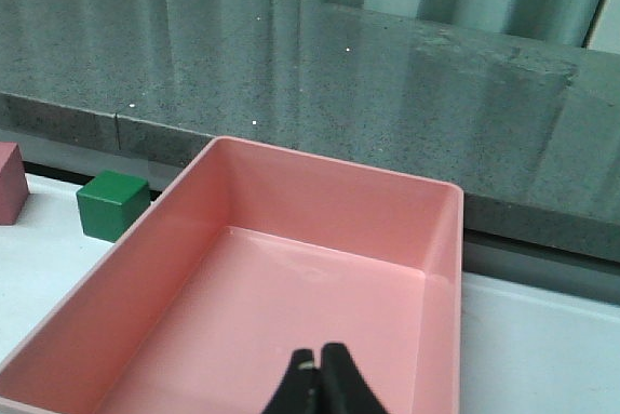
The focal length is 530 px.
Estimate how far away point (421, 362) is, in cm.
42.6
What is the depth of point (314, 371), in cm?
10.0
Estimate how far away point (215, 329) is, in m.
0.45
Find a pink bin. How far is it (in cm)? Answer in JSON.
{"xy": [273, 251], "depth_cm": 54.0}
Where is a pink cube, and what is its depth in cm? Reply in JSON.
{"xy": [0, 175], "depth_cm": 49.8}
